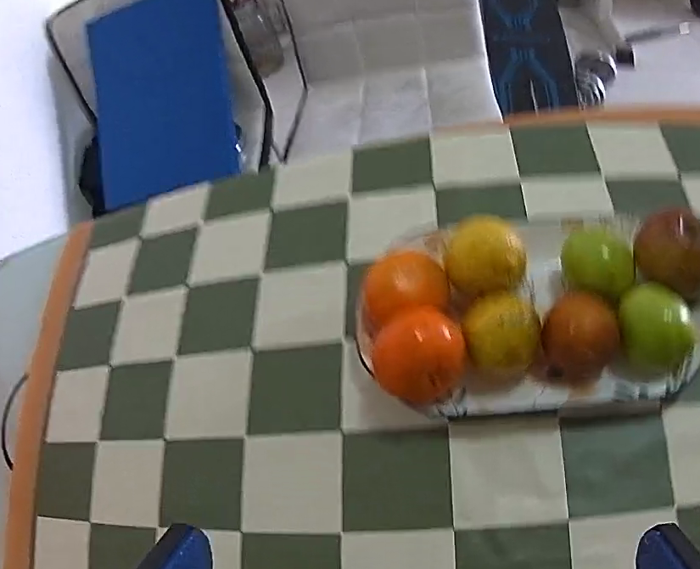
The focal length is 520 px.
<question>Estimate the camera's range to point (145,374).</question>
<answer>17.7 inches</answer>
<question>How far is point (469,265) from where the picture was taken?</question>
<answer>14.0 inches</answer>
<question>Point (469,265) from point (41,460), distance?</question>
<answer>17.4 inches</answer>
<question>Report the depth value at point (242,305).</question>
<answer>18.1 inches</answer>
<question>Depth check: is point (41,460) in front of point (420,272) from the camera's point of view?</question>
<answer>No</answer>
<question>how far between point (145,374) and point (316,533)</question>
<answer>8.7 inches</answer>
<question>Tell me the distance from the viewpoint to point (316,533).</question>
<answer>13.3 inches</answer>
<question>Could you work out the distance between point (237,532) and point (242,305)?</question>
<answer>7.7 inches</answer>
